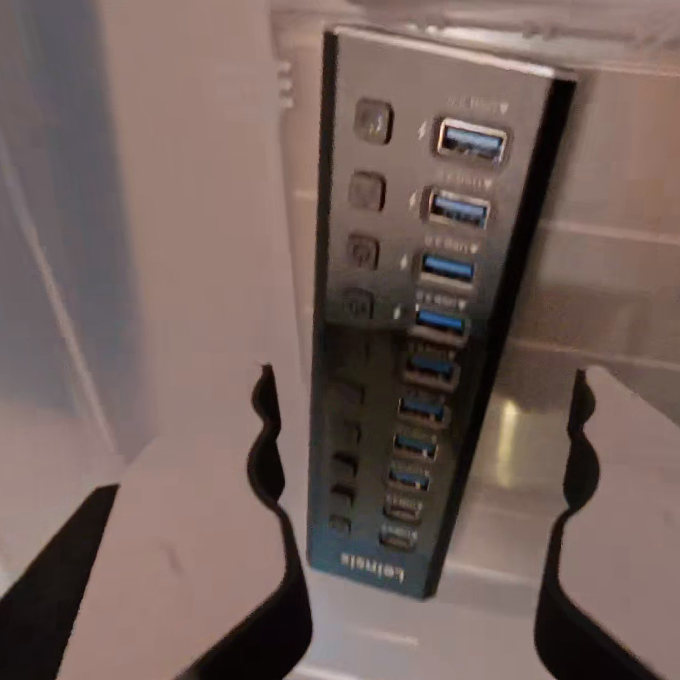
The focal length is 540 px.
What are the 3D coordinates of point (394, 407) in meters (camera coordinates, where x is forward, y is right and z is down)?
(0.147, 0.017, 0.020)

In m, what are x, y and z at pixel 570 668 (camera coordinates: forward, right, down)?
(0.063, 0.031, 0.044)

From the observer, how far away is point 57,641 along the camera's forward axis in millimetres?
67

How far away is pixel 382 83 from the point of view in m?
0.113

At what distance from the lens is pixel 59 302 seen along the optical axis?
20.9cm

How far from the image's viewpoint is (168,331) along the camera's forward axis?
0.649 feet

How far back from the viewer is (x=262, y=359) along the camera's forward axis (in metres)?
0.189

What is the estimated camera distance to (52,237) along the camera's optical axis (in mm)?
197

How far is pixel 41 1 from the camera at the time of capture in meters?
0.162

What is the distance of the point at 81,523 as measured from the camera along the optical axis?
0.085 meters

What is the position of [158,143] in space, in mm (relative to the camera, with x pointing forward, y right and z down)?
(167, -46, -51)

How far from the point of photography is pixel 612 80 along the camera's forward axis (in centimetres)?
11.8
